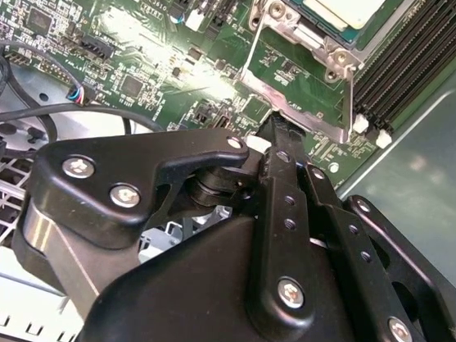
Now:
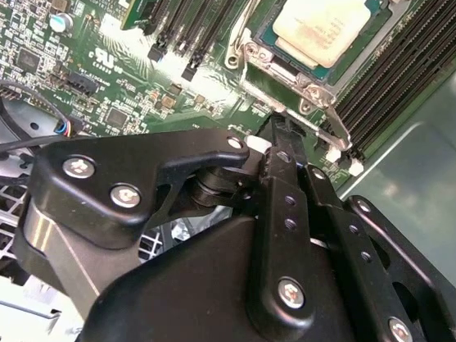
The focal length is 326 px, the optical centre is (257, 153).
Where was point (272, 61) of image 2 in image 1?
[298, 22]
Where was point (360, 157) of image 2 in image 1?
[388, 128]
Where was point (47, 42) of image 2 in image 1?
[60, 1]
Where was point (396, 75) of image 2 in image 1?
[428, 38]
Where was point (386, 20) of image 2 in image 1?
out of view
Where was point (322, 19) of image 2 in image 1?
out of view
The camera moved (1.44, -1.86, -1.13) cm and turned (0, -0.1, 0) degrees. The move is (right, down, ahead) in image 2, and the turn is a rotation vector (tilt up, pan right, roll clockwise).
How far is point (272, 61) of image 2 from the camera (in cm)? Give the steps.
In image 1: (298, 22)
Lens distortion: small
Without the rotation = (298, 22) rotated by (0, 0.1, 0) degrees = (299, 22)
Disparity in y = 22 - 61 = -39 px
Pixels from centre = 22 - 153 = -131 px
Depth = (focal length · move down - pixels from centre · move ahead) / disparity = (326 · (-1.86) - (-131) · (-1.13)) / (-39) = (-606.36 - 148.03) / (-39) = -754.39 / (-39) = 19.3 cm
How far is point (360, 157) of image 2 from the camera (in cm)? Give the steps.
In image 1: (388, 128)
Lens distortion: small
Without the rotation = (388, 128) rotated by (0, 0.1, 0) degrees = (389, 128)
Disparity in x = 389 - 360 = 29 px
Pixels from centre = 389 - 257 = 132 px
Depth = (focal length · move right - pixels from centre · move ahead) / disparity = (326 · 1.44 - 132 · (-1.13)) / 29 = (469.44 - (-149.16)) / 29 = 618.6 / 29 = 21.3 cm
